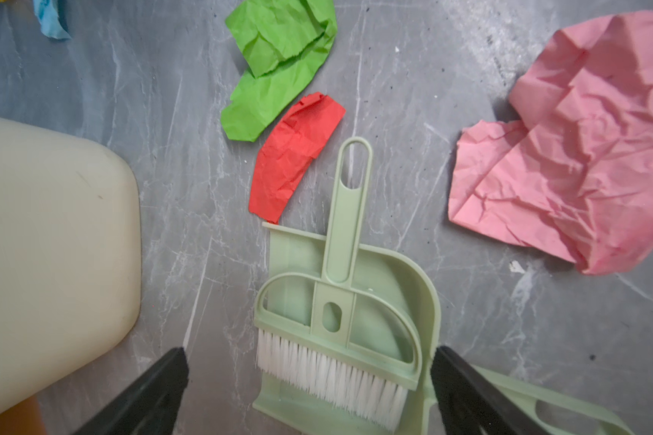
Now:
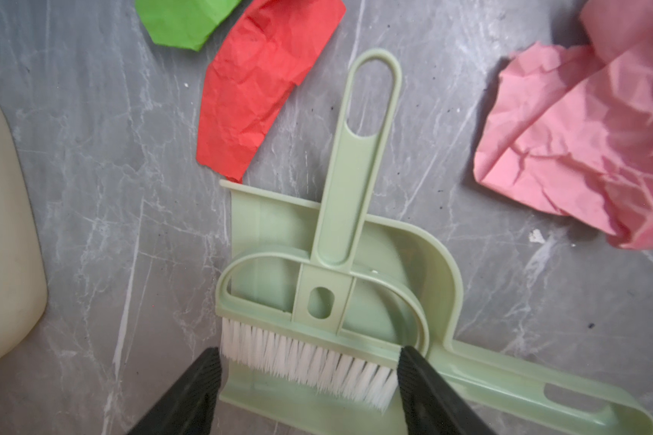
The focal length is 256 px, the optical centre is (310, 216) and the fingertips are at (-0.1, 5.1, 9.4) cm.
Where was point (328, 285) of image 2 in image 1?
[336, 300]
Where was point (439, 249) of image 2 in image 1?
[419, 271]
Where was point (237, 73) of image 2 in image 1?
[276, 153]
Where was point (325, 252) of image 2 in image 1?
[332, 272]
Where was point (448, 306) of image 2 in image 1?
[431, 324]
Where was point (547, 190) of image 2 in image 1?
[510, 226]
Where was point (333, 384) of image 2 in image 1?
[347, 398]
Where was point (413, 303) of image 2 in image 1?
[405, 320]
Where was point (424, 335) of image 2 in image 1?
[417, 352]
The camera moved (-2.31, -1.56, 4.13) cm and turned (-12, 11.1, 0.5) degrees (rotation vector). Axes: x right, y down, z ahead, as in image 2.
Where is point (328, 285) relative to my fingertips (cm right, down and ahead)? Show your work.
In image 1: (336, 300)
Lens distortion: small
With the camera's turn undone = (336, 300) rotated by (12, -11.1, -0.5) degrees = (286, 243)
Disparity in x = 286 - 328 = -42 px
Pixels from centre = 286 - 310 = -24 px
Depth = (focal length · move right - pixels from centre · move ahead) / disparity = (256 · (-2.31) - (-24) · 4.13) / (-42) = (-591.36 - (-99.12)) / (-42) = -492.24 / (-42) = 11.7 cm
Right of the camera ≈ 0.8 cm
Down from the camera ≈ 2.9 cm
Offset = (right, down, depth) - fingertips = (0.8, 2.9, 11.7) - (-0.1, 5.1, 9.4) = (0.9, -2.2, 2.3) cm
If I closed now, would that point be between the fingertips? no
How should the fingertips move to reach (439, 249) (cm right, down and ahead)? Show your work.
In image 1: (419, 271)
Lens distortion: small
With the camera's turn undone = (419, 271) rotated by (12, -11.1, -0.5) degrees = (363, 214)
Disparity in x = 363 - 439 = -76 px
Pixels from centre = 363 - 310 = 53 px
Depth = (focal length · move right - pixels from centre · move ahead) / disparity = (256 · (-2.31) - 53 · 4.13) / (-76) = (-591.36 - 218.89) / (-76) = -810.25 / (-76) = 10.7 cm
Right of the camera = (x - centre x) · depth / focal length = (439 - 310) · 10.7 / 256 = 5.4 cm
Down from the camera = (y - centre y) · depth / focal length = (249 - 216) · 10.7 / 256 = 1.4 cm
Offset = (right, down, depth) - fingertips = (5.4, 1.4, 10.7) - (-0.1, 5.1, 9.4) = (5.5, -3.7, 1.3) cm
If I closed now, would that point be between the fingertips? no
